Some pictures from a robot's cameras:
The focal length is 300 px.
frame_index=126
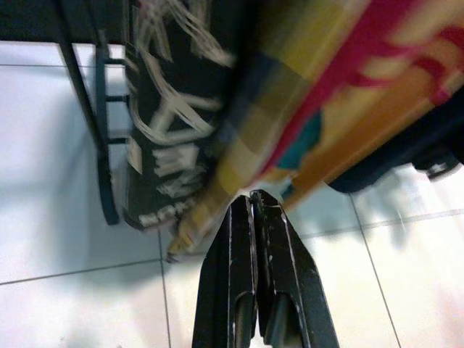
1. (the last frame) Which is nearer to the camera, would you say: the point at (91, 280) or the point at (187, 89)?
The point at (187, 89)
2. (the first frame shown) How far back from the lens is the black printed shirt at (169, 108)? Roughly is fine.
17 cm
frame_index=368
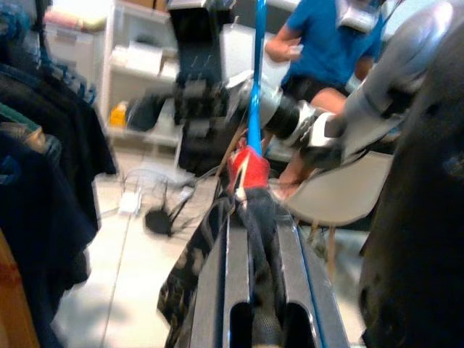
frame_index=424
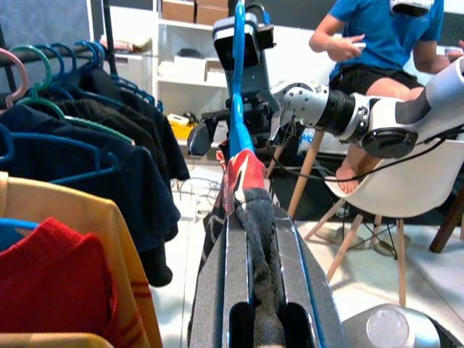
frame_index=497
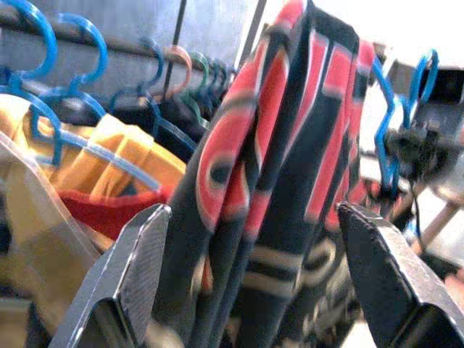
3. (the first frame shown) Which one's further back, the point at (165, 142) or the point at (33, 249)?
The point at (33, 249)
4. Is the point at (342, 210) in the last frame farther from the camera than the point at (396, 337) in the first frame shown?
No
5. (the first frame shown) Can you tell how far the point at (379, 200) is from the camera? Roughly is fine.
90 cm
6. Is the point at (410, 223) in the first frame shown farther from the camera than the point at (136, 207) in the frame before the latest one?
Yes
